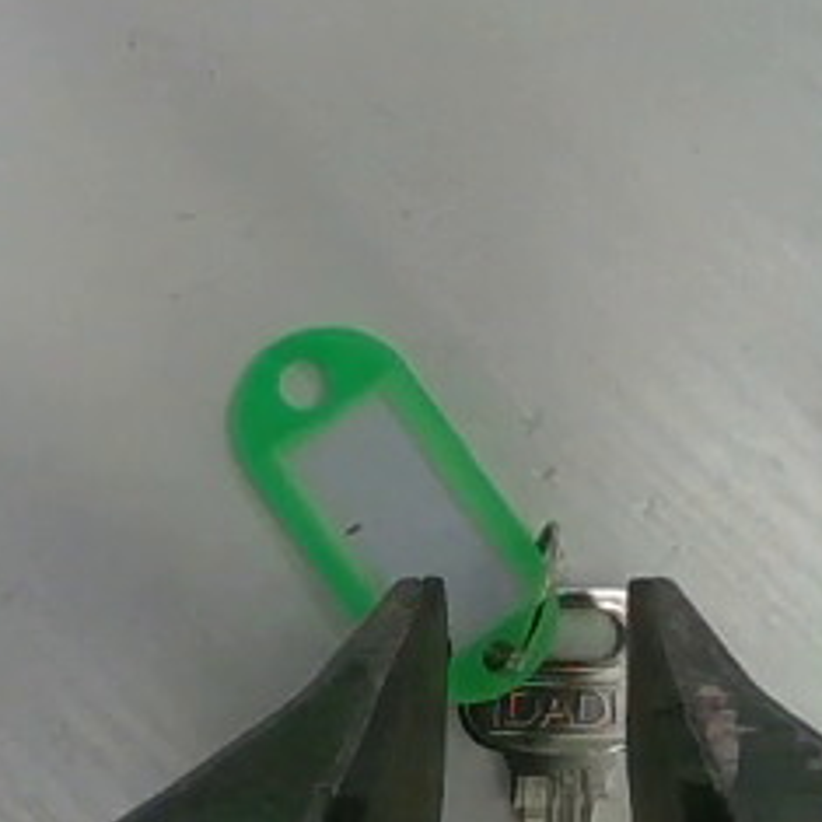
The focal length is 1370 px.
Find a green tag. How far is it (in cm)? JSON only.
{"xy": [365, 470], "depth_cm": 16.0}
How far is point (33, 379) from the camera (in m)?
0.156
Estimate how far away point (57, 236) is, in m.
0.158
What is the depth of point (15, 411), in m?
0.155
